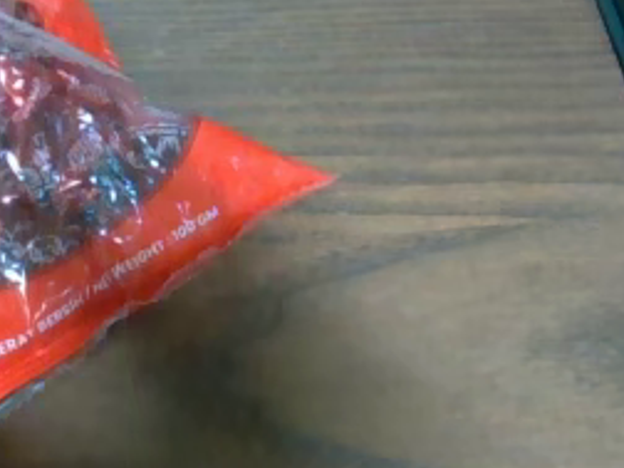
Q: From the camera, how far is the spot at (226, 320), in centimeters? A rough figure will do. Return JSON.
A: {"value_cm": 21}
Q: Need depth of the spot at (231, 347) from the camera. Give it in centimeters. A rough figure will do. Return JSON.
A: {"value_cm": 21}
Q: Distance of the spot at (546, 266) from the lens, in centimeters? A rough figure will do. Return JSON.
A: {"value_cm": 23}
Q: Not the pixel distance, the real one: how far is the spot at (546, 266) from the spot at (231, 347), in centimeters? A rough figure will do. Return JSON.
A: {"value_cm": 9}
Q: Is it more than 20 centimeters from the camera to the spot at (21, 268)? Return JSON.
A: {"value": false}
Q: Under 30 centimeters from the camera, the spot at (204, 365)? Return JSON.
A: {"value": true}
